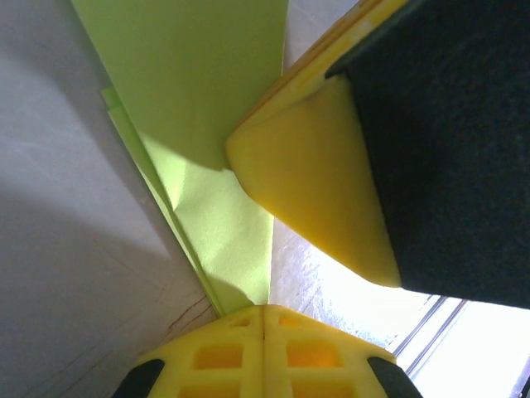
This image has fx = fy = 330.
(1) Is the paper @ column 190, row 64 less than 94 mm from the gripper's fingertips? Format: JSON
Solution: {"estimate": true}
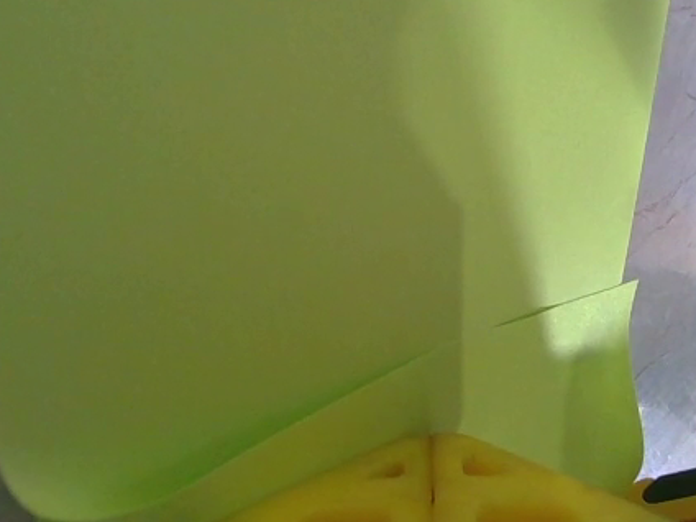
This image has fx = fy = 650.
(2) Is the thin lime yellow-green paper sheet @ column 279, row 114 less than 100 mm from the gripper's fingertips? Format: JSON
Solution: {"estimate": true}
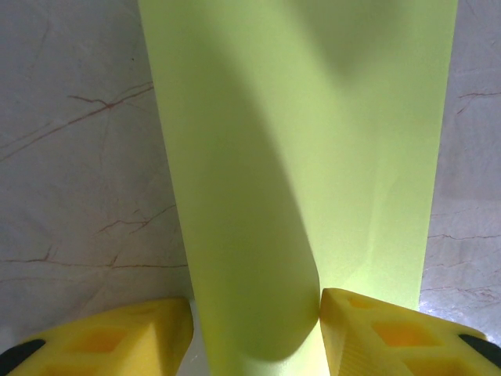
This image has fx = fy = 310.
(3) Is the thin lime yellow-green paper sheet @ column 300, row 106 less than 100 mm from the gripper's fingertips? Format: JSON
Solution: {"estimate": true}
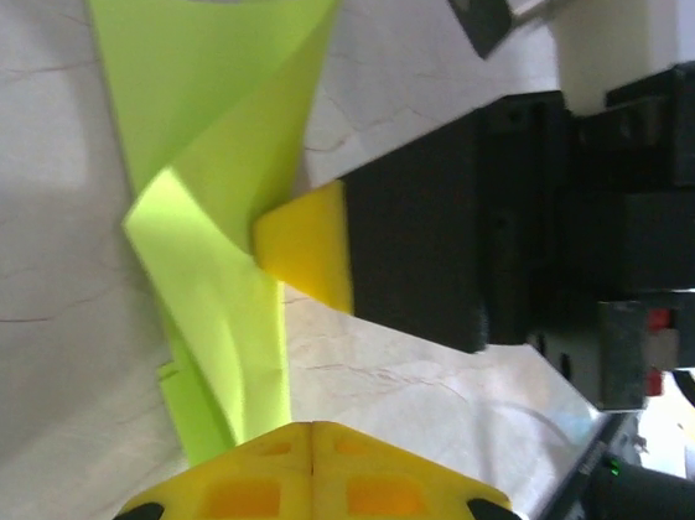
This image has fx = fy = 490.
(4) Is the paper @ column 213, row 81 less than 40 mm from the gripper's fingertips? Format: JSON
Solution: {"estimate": false}
